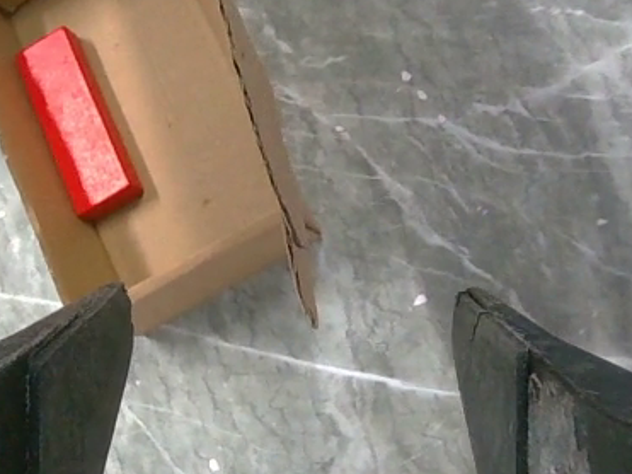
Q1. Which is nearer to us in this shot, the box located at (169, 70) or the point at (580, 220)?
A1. The point at (580, 220)

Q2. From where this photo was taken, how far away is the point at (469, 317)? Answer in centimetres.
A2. 13.4 cm

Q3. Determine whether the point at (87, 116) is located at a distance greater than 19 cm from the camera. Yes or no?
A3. Yes

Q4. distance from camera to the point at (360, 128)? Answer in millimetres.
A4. 282 mm

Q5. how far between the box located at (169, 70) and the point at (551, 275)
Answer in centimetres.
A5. 18.7 cm

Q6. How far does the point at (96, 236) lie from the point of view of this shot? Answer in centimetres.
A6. 29.8 cm

